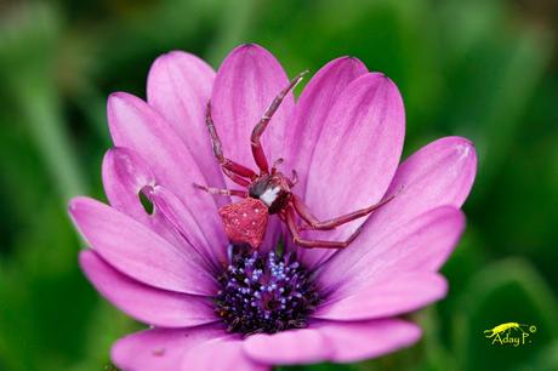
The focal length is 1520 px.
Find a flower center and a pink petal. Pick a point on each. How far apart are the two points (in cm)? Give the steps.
Flower center: at (265, 292), depth ~ 17.9 cm
Pink petal: at (356, 153), depth ~ 17.0 cm
Gap across the image ~ 1.9 cm
Depth gap = 17.9 - 17.0 = 0.9 cm
Total distance = sqrt(gap across the image**2 + depth gap**2) = sqrt(1.9**2 + 0.9**2) = 2.1 cm
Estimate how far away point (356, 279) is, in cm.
16.8
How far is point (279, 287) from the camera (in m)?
0.18
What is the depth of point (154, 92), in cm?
17.4
